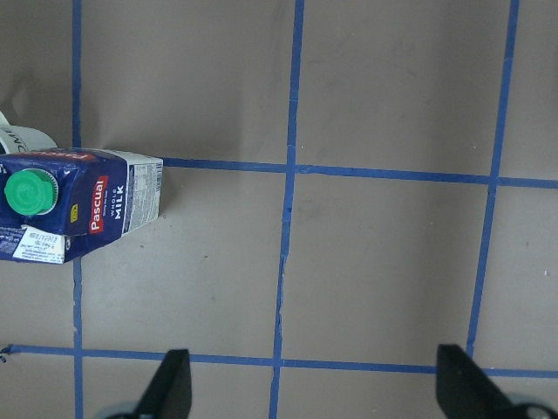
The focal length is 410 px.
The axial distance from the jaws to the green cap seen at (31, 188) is 11.9 centimeters.
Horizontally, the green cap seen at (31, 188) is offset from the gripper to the left.
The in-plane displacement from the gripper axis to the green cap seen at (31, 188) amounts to 18.0 centimeters to the left and 5.9 centimeters up.
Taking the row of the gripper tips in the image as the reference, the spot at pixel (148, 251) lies above it.
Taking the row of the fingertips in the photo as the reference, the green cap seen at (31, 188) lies above it.
